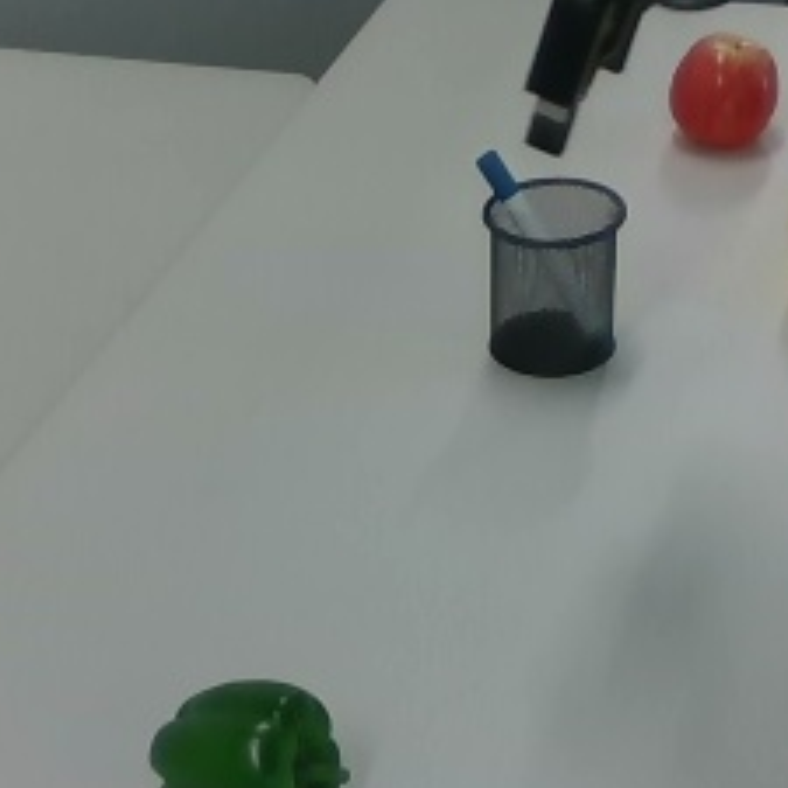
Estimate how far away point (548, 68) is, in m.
1.079
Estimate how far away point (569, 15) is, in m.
1.037
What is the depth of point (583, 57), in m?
1.046
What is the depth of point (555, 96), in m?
1.064
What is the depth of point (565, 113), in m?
1.097
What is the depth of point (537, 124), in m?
1.100
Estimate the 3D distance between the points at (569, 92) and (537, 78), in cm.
1.8
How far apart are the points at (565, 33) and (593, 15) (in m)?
0.021
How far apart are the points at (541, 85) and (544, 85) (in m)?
0.002
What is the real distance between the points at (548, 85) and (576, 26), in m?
0.036
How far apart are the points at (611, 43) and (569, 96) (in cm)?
3.9
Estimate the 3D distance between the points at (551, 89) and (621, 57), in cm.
12.5
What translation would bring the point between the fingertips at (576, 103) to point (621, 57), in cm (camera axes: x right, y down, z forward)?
2.8, -2.9, 2.0
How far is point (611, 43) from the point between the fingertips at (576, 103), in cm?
7.9
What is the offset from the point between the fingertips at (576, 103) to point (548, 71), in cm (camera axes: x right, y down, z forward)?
-2.5, 0.1, -7.8
